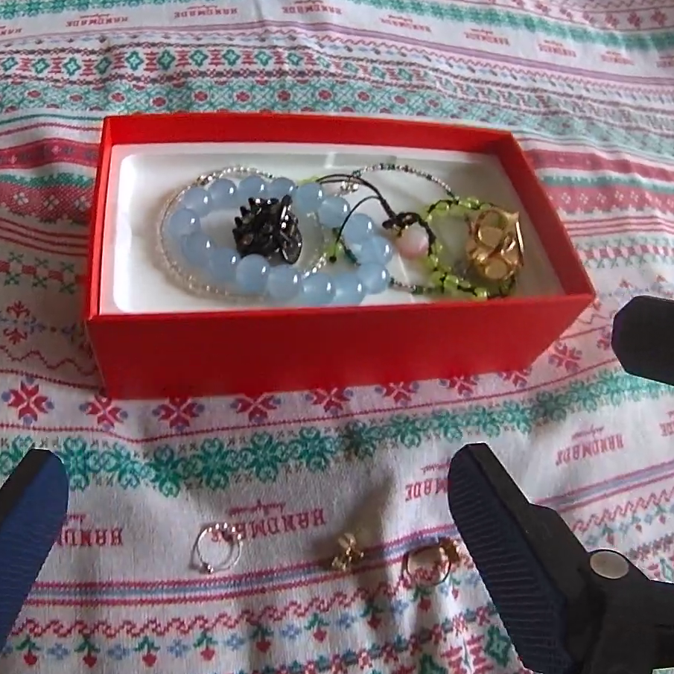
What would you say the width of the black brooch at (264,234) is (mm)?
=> About 23 millimetres.
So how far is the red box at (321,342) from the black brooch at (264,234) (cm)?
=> About 4.2 centimetres.
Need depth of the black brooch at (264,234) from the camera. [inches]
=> About 7.4 inches.
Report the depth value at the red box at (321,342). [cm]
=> About 17.8 centimetres.
